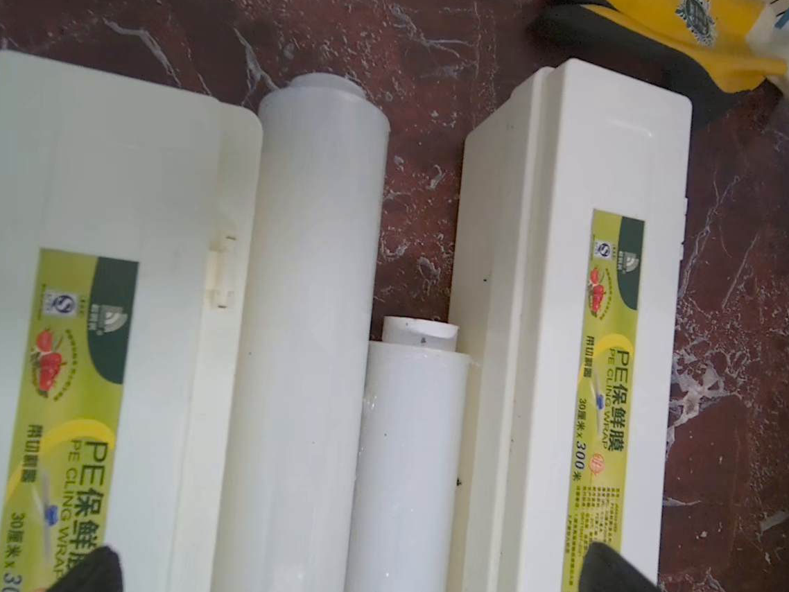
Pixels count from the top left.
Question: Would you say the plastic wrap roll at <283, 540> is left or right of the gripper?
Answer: left

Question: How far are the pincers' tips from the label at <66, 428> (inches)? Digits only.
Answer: 4.2

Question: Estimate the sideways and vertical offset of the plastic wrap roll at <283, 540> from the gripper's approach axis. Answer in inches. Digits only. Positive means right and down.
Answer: (-1.1, 3.4)

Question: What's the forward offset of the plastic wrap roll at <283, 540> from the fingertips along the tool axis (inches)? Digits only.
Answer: 2.8

